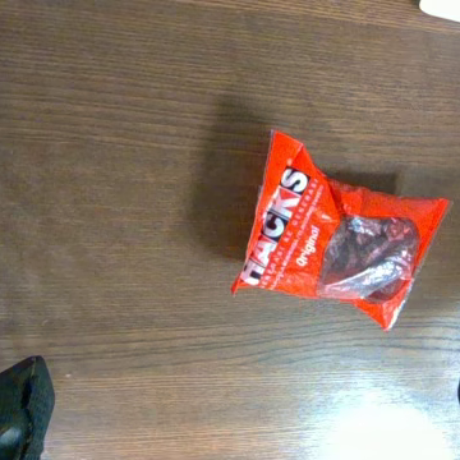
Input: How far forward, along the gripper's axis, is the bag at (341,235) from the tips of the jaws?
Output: 20.1 cm
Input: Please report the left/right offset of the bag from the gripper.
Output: 6.0 cm to the right
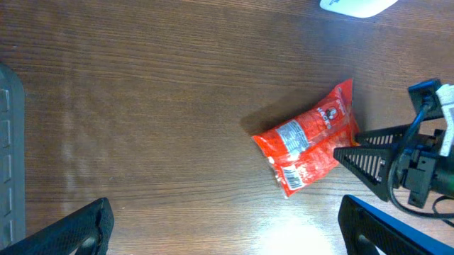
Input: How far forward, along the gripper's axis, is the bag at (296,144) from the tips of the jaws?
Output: 19.7 cm
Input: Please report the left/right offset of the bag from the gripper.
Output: 9.2 cm to the right
